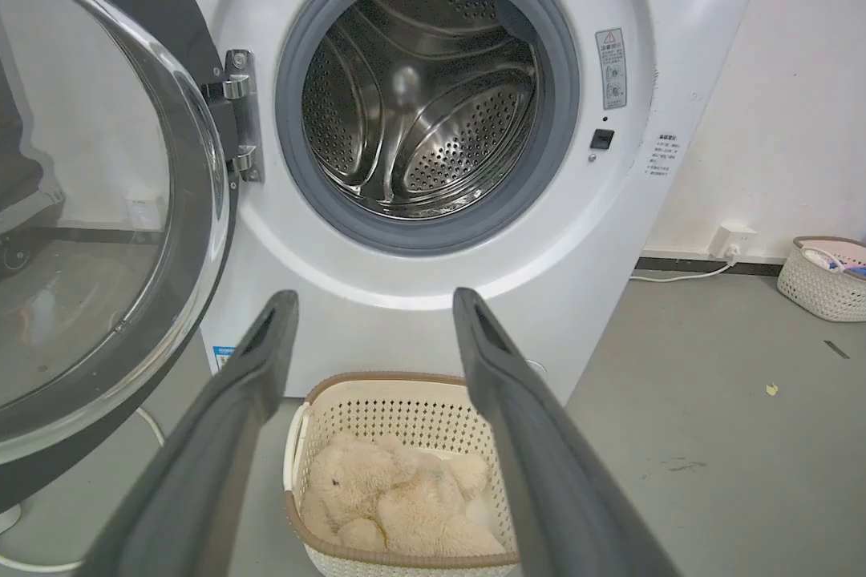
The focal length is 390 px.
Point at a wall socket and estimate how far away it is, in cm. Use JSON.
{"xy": [736, 235], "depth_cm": 106.3}
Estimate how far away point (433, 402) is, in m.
0.582
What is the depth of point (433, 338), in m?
0.590
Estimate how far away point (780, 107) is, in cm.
90.8
